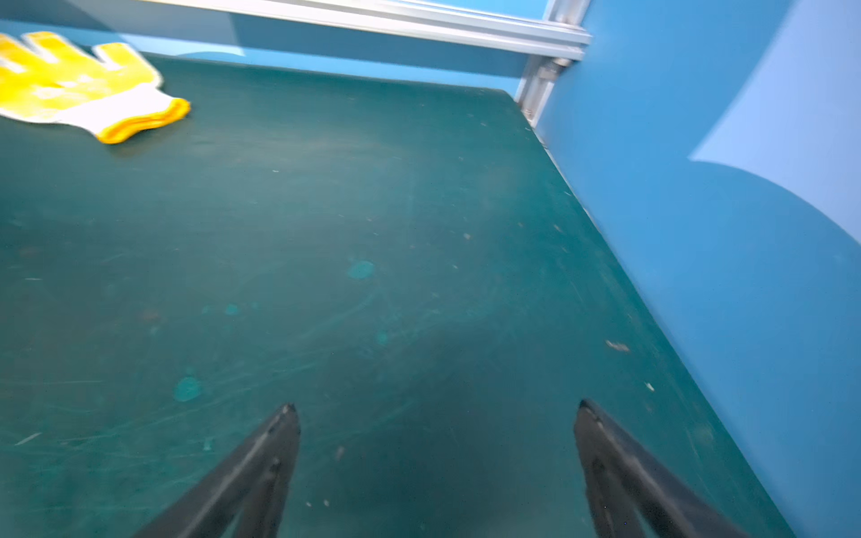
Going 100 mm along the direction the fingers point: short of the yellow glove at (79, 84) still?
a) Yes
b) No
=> a)
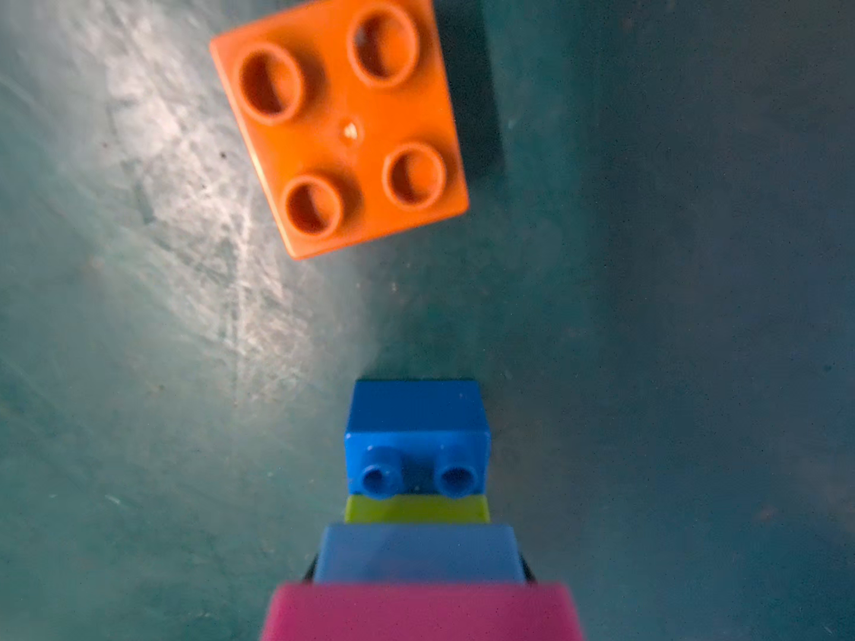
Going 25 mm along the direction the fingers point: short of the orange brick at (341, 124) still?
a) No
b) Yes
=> a)
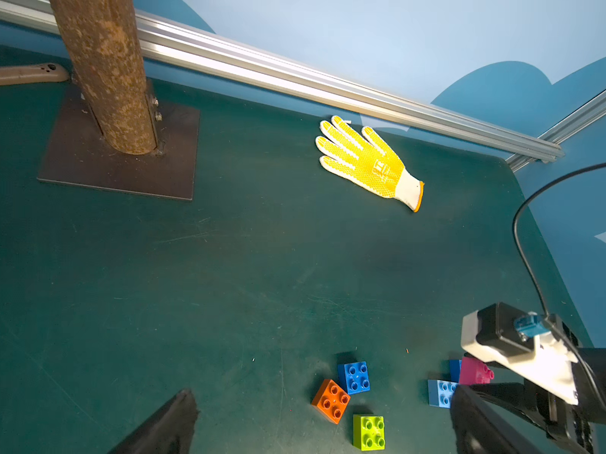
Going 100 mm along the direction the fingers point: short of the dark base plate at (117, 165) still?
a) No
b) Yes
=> b)
